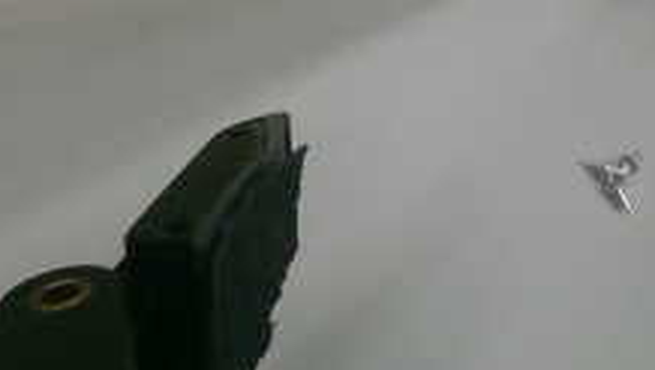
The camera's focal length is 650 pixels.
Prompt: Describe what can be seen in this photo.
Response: A dark gripper finger with a ragged-edged pad reaches in from the lower left, beside a rounded part with a brass-coloured ring. To the right, a small, shiny, silvery object lies on a plain pale surface. The image is somewhat blurry and dim.

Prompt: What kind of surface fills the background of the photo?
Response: A plain, pale grey or white surface.

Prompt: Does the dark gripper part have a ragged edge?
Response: Yes, the covering on its face has a torn, uneven edge.

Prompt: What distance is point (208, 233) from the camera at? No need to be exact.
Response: 7 cm.

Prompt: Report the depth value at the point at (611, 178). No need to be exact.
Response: 27 cm.

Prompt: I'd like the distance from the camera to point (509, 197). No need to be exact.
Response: 26 cm.

